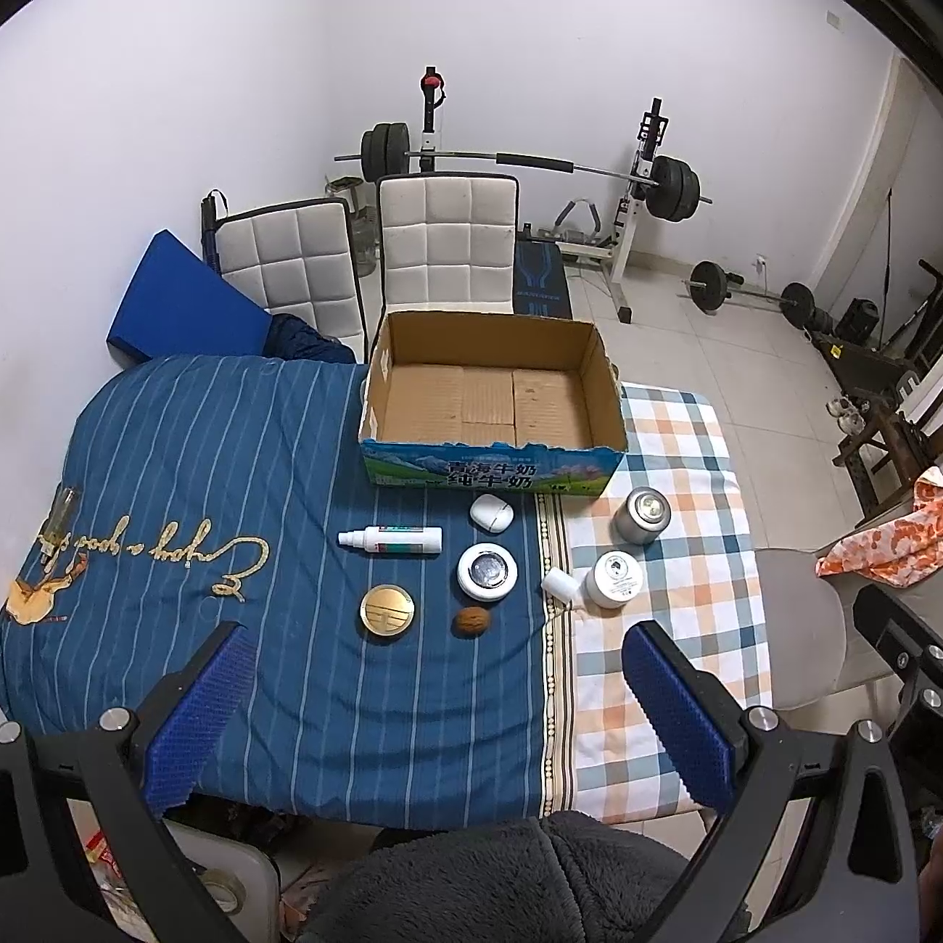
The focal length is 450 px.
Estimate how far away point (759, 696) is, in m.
0.458
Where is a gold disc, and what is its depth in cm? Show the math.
Location: (387, 614)
Endpoints: (359, 611), (415, 611)
Size in pixels = 415 - 359 = 56 px
Actual size ~ 6.7 cm
Depth = focal length * actual size / size in pixels = 450 * 6.7 / 56 = 53.8 cm
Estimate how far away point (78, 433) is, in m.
0.616
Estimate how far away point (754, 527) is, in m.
1.400
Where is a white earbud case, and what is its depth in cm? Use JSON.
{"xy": [491, 511], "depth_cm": 59.2}
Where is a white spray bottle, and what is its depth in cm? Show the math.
Location: (391, 540)
Endpoints: (337, 540), (442, 541)
Size in pixels = sqrt((442 - 337)**2 + (541 - 540)**2) = 105 px
Actual size ~ 13.7 cm
Depth = focal length * actual size / size in pixels = 450 * 13.7 / 105 = 58.7 cm
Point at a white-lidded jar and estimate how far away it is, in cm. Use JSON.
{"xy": [613, 579], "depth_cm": 52.3}
